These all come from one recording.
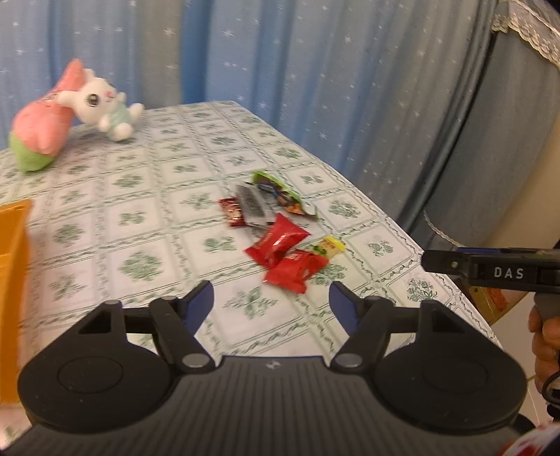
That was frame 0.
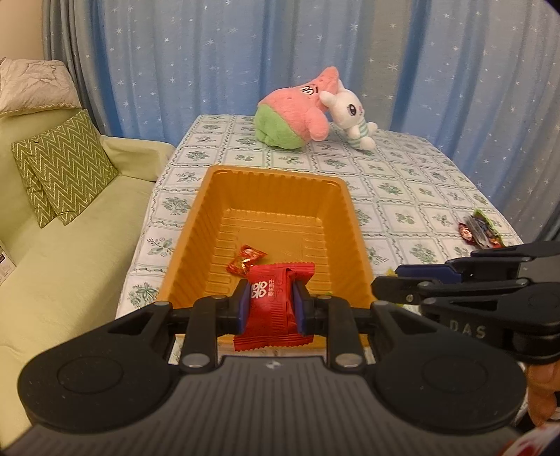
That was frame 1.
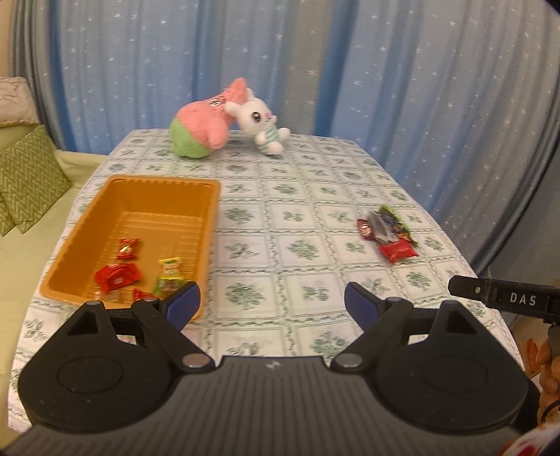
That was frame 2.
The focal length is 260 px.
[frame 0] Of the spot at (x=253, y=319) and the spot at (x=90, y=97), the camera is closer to the spot at (x=253, y=319).
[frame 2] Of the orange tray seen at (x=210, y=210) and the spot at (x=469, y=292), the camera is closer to the spot at (x=469, y=292).
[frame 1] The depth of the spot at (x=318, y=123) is 514 millimetres.
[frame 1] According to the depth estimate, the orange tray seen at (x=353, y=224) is 325 millimetres from the camera.
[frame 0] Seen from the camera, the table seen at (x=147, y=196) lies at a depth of 359 millimetres.
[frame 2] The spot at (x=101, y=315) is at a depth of 74 millimetres.
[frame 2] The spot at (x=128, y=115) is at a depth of 950 millimetres.
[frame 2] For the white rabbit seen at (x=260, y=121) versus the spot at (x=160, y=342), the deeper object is the white rabbit seen at (x=260, y=121).
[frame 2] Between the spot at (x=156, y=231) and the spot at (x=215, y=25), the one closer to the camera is the spot at (x=156, y=231).
